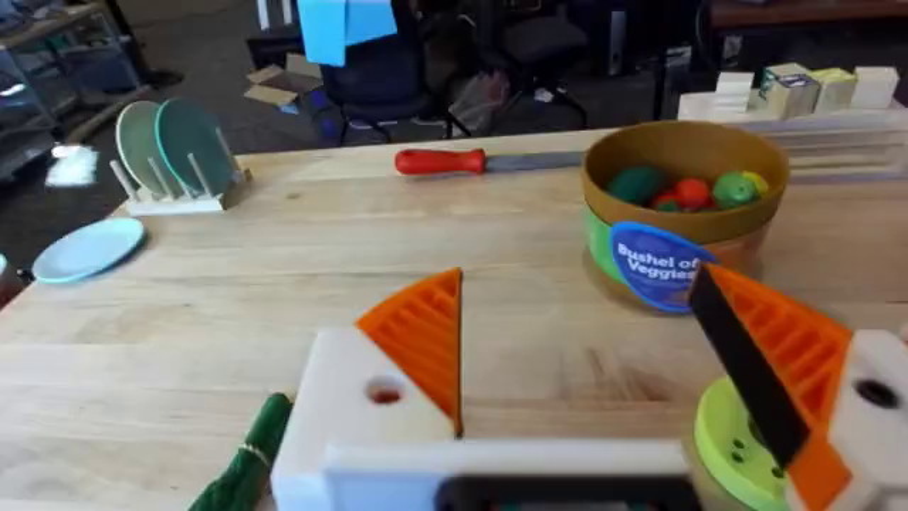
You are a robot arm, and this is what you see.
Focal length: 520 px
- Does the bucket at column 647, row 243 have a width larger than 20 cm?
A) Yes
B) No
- B
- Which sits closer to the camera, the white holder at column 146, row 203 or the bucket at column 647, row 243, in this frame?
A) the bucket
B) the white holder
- A
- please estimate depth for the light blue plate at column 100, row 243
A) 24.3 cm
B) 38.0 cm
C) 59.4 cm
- C
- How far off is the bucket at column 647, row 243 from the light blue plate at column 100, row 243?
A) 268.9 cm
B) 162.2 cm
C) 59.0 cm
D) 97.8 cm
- C
